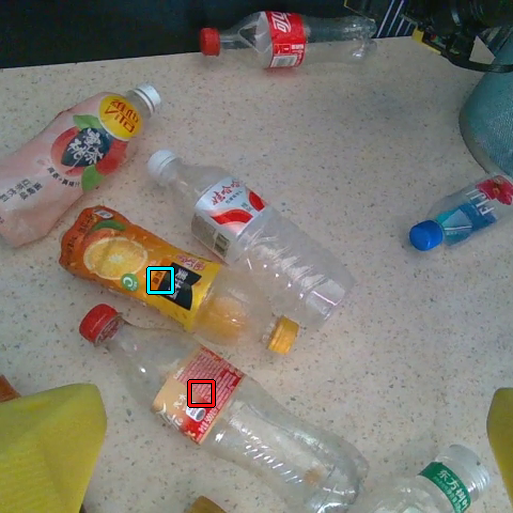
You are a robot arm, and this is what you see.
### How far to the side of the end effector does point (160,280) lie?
left by 10.7 centimetres

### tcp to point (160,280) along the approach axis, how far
21.6 centimetres

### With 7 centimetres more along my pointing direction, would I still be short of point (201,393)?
yep

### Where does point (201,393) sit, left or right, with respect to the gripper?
left

